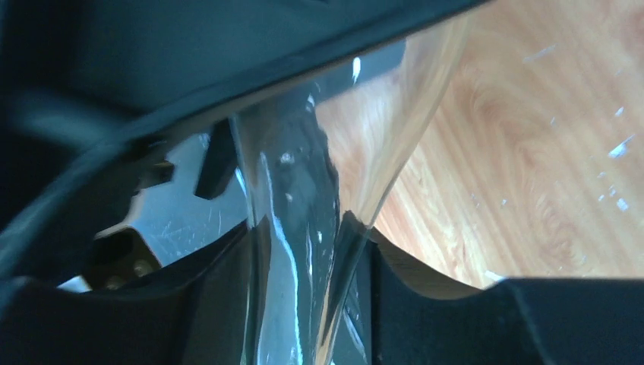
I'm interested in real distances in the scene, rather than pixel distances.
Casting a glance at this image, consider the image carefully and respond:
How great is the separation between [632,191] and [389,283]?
277 millimetres

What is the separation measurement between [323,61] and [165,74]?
28mm

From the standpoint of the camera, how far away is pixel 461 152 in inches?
11.76

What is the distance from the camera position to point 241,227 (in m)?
0.124

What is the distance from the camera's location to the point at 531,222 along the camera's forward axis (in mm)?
280

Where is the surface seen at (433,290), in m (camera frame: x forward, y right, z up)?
(0.067, 0.024, -0.023)

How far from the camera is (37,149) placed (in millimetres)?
55

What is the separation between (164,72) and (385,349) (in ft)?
0.245

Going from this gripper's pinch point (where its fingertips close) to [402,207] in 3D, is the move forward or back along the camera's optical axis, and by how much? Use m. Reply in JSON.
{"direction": "forward", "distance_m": 0.188}

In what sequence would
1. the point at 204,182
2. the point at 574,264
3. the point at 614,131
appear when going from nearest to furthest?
the point at 204,182
the point at 614,131
the point at 574,264

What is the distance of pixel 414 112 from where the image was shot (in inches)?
12.28

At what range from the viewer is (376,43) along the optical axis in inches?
2.45

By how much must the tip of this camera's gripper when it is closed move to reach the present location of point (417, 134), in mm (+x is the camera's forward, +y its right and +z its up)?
(169, 102, 64)

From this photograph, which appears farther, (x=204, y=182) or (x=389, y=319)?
(x=204, y=182)

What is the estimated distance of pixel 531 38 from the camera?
25.7cm

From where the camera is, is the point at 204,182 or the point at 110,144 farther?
the point at 204,182

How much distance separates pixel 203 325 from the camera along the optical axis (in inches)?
2.94

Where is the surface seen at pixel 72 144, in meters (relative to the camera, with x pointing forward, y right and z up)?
(0.053, -0.040, 0.006)

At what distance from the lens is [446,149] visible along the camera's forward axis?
30.5cm

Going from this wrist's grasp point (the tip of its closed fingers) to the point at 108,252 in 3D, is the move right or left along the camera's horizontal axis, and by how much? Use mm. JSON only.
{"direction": "left", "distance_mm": 80}

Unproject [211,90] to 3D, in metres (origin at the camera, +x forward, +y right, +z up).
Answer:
(0.057, -0.019, 0.016)

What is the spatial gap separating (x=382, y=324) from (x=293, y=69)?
6.2cm

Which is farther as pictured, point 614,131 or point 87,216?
point 614,131

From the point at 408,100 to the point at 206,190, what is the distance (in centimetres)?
22.0

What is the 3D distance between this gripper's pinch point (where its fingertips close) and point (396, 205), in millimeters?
210

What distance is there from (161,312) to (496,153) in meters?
0.297

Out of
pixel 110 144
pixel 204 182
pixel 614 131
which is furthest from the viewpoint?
pixel 614 131
